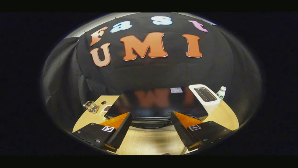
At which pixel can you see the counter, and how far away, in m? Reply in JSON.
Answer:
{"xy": [148, 142], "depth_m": 0.261}

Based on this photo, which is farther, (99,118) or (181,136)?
(99,118)

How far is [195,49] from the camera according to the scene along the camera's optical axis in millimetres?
468

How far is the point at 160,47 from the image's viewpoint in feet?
1.626

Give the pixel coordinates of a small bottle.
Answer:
(221, 93)

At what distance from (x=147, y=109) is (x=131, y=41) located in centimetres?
56.4

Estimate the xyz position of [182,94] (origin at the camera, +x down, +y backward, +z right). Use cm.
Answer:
(3.6, -32.9, 14.7)

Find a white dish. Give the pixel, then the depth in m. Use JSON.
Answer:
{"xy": [105, 109], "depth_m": 0.542}

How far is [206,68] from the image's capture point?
1.750ft

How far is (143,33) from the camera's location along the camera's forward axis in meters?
0.442

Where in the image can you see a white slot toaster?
[205, 96]

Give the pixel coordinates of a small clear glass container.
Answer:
(91, 106)

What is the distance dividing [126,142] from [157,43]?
73.4 centimetres

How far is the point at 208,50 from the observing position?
442mm

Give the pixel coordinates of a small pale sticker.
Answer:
[176,90]

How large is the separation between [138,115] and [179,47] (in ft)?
1.903

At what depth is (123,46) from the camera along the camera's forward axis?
0.513 m

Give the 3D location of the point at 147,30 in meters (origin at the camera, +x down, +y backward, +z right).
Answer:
(-0.495, -0.423, -0.021)

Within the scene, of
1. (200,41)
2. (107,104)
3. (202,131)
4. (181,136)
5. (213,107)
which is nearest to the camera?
(202,131)

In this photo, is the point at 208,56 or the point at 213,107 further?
the point at 208,56

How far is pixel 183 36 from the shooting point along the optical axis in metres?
0.421

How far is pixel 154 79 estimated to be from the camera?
2.118ft

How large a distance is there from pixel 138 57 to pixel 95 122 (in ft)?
2.199
